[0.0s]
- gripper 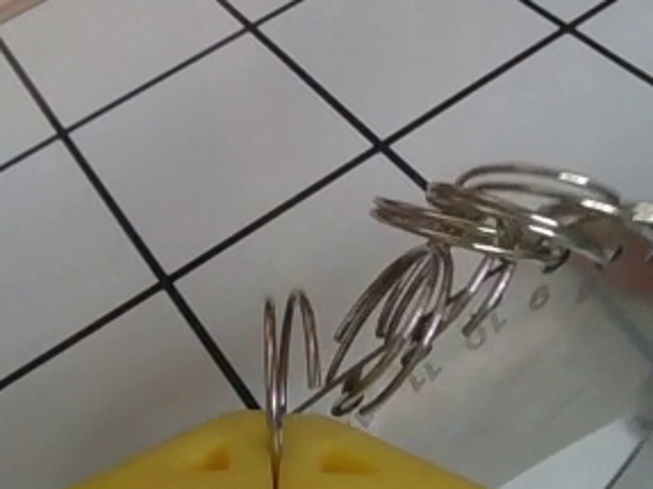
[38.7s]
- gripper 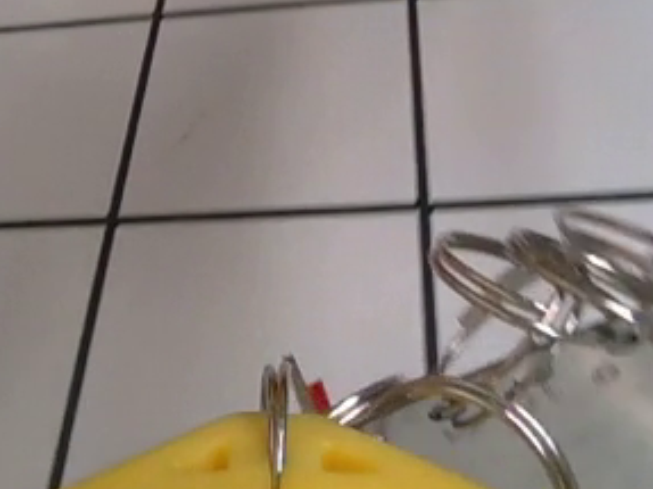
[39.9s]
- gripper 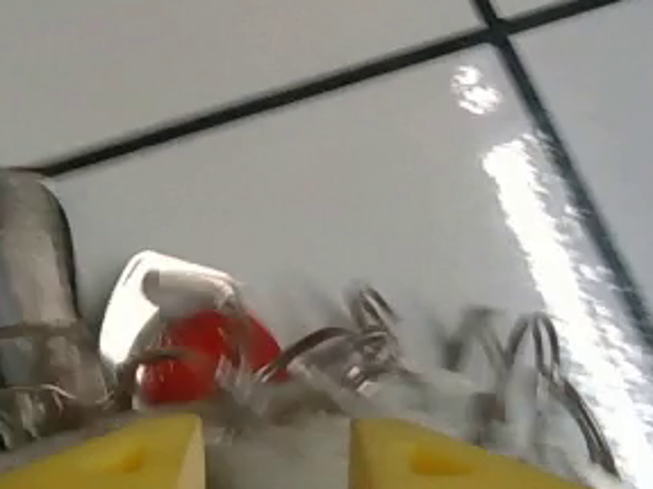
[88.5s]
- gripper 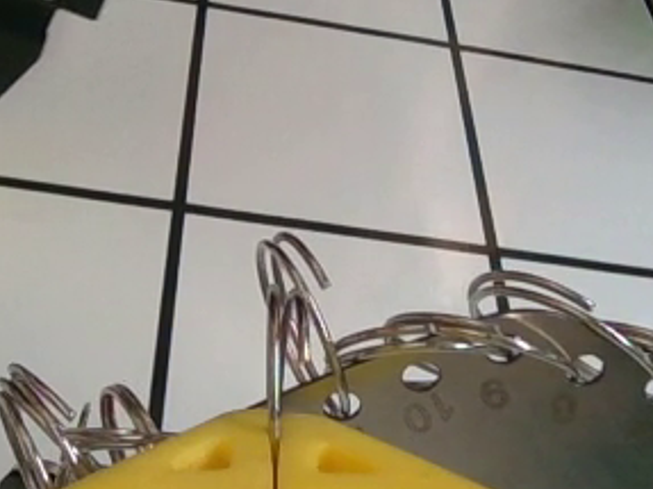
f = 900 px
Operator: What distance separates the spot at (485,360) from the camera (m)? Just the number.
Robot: 0.113
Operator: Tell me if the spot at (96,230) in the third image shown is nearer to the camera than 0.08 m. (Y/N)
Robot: N.
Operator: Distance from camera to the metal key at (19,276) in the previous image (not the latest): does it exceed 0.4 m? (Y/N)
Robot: N.
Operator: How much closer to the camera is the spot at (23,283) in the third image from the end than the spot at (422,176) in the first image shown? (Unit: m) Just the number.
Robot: 0.066
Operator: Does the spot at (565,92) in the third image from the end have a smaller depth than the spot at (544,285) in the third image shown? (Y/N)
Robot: N.
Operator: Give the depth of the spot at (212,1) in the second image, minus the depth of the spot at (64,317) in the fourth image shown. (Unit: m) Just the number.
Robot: 0.109
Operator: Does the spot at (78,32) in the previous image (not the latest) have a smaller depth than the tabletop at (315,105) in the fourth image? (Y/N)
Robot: Y.
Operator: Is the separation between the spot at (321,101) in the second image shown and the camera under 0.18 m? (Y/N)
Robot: N.
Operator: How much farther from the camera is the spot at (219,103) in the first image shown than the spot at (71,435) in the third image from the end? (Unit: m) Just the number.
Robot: 0.135
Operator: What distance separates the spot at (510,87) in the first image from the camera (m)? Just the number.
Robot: 0.368
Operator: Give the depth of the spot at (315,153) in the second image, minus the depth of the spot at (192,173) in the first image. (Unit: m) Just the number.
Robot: -0.067
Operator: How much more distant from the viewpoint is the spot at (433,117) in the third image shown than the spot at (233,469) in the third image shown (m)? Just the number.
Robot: 0.036
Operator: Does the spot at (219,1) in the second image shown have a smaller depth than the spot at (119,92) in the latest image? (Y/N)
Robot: N.
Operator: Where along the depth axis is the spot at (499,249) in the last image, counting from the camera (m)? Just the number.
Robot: 0.293
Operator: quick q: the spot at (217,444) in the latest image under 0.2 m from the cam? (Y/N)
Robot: Y.
